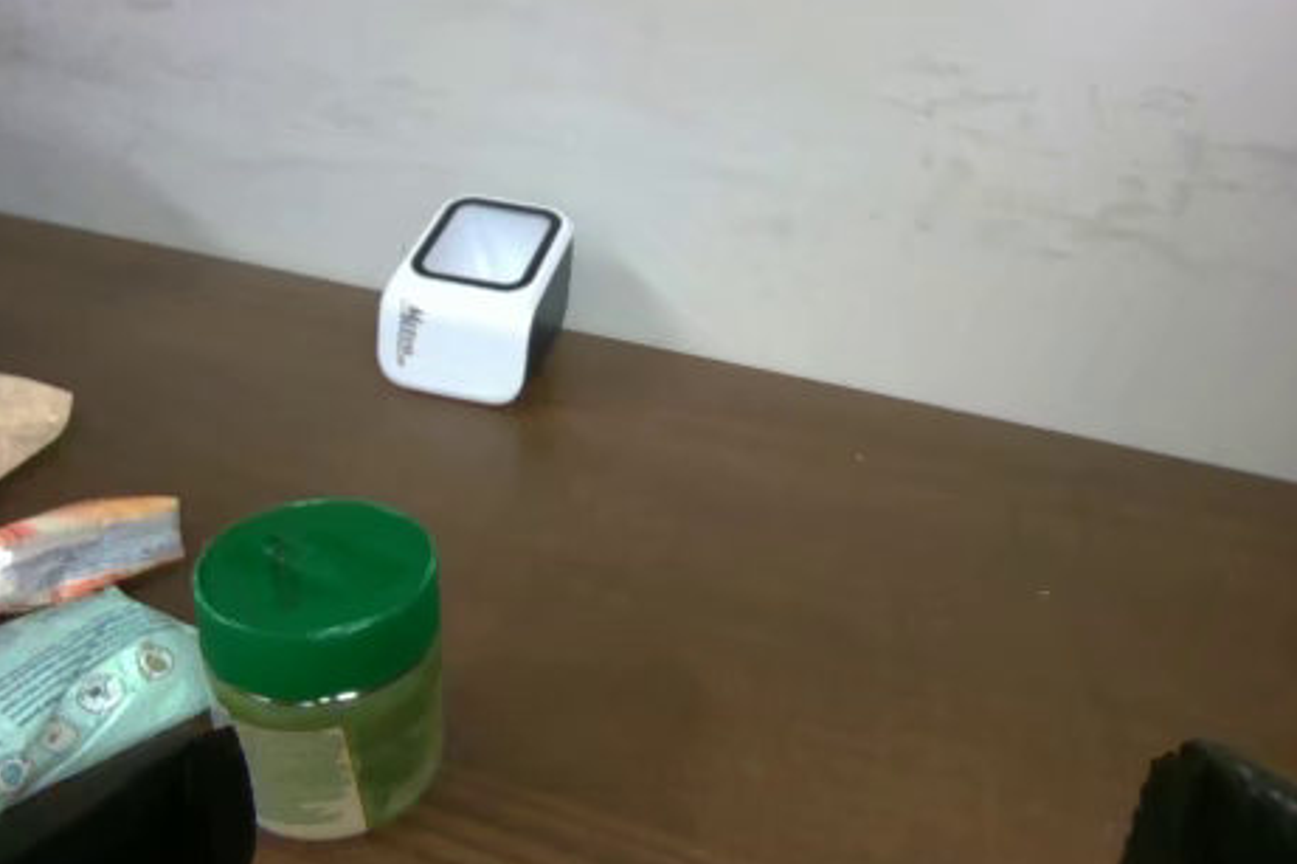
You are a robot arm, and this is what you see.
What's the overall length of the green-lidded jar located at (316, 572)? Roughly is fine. 0.10 meters
